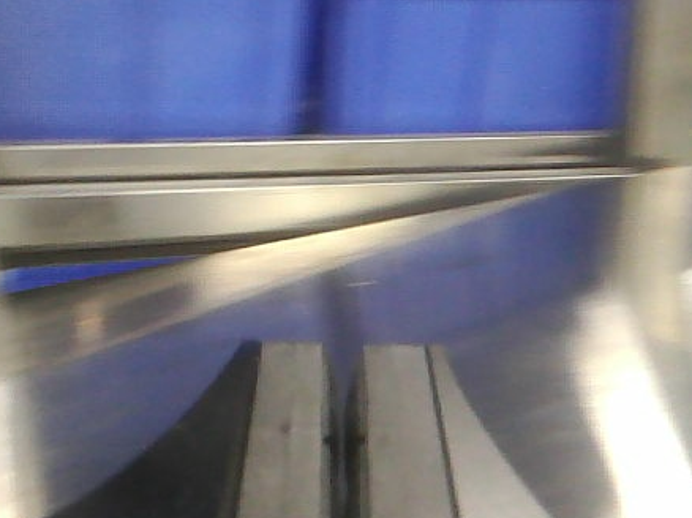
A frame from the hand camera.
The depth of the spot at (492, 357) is 44.1 cm.
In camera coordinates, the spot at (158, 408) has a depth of 40.9 cm.
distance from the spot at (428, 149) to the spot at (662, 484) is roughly 41.6 cm
